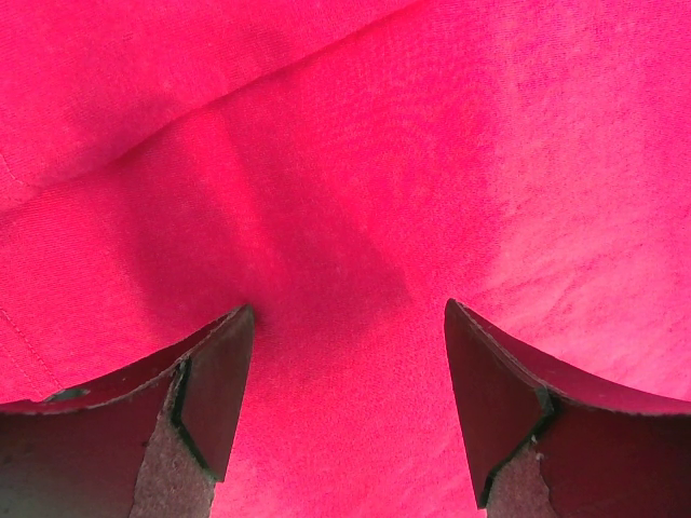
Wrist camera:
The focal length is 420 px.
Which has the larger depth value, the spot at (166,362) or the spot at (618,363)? the spot at (618,363)
